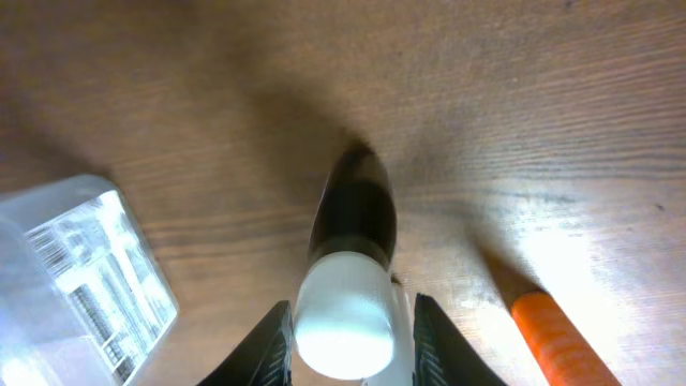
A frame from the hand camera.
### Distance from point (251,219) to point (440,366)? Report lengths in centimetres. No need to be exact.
16 centimeters

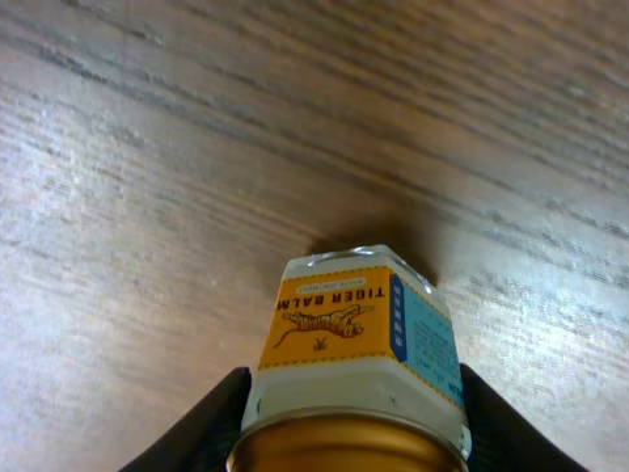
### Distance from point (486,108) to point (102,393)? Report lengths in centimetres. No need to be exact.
15 centimeters

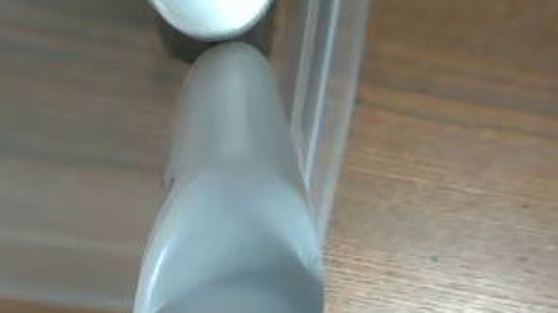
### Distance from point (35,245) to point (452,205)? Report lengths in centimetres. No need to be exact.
19 centimeters

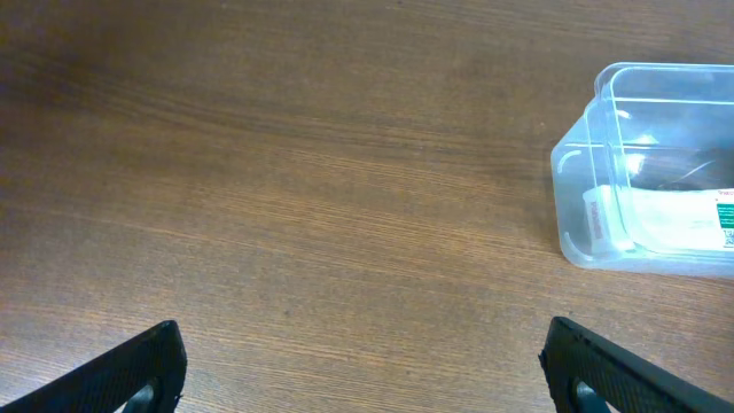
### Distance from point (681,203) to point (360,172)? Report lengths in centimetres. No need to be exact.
26 centimeters

